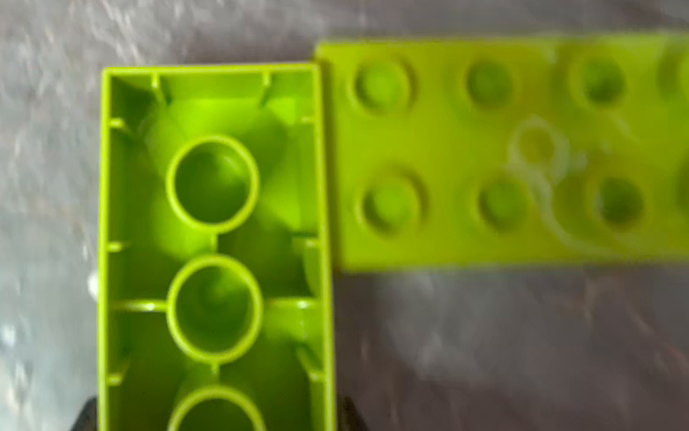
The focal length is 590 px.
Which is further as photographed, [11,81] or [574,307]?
[574,307]

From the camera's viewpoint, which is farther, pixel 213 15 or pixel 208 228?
pixel 213 15

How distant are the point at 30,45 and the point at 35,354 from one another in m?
0.051

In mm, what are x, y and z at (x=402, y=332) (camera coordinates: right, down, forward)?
(8, 18, 112)

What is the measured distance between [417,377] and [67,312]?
60mm

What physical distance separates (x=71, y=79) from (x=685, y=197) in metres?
0.098

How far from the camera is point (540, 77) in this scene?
9.7 centimetres

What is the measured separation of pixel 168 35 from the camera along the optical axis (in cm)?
10.3

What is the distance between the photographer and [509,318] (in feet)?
0.380

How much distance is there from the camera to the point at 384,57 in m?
0.091

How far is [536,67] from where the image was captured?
0.097 meters

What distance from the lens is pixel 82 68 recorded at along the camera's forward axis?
10.0 cm

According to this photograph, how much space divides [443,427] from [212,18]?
3.03 inches

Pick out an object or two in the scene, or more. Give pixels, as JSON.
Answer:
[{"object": "oblong green lego", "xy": [213, 299]}]

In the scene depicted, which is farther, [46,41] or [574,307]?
[574,307]

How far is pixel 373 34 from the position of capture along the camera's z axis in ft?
0.367

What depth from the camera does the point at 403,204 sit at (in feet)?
0.306

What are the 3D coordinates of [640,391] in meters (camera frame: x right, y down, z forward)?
(0.047, 0.026, 0.120)
